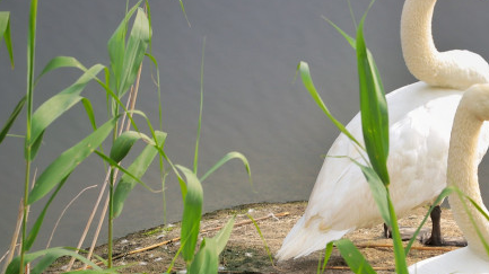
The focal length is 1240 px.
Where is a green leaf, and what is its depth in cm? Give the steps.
Pixel: (373, 109)
Endpoints: (360, 23), (385, 185)
Span in pixels = sqrt((385 - 360)^2 + (185 - 23)^2) = 164 px
Real span: about 31.7 cm
Distance = focal length * real span / span in pixels = 1240 * 31.7 / 164 = 239.7 cm
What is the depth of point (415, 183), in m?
4.39
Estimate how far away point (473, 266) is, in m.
3.38
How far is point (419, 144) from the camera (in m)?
4.38
